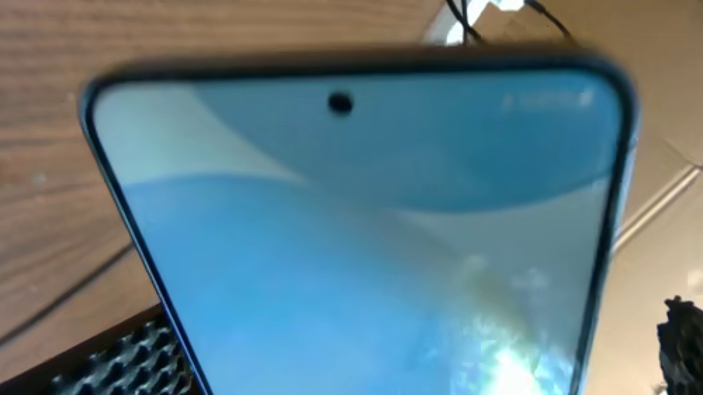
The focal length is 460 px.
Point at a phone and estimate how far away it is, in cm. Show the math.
Pixel: (371, 194)
Endpoints: (130, 231), (615, 231)
Size in the image = 615 - 130 = 485 px
Physical size ≈ 7.5 cm
Depth = focal length * physical size / size in the image = 460 * 7.5 / 485 = 7.1 cm
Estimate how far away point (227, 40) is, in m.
0.225
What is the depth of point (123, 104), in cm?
6.1
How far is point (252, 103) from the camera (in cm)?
6.0
